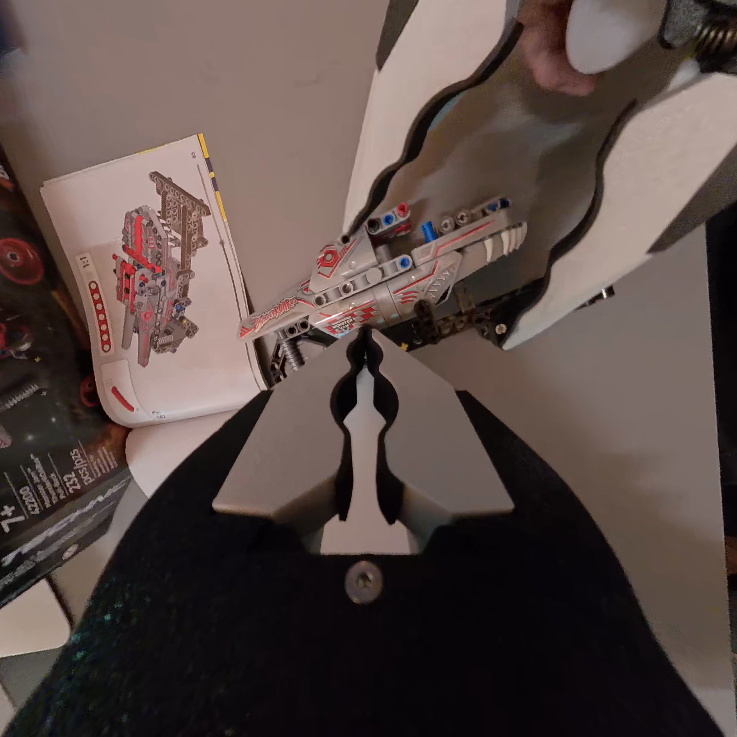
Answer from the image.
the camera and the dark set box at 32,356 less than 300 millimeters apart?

Yes.

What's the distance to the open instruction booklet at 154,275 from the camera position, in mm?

232 millimeters.

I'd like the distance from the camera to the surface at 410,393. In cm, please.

9.6 centimeters.

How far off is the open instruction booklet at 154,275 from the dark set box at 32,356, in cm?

9.1 centimeters.

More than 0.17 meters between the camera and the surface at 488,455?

No.

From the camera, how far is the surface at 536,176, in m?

0.200 meters.

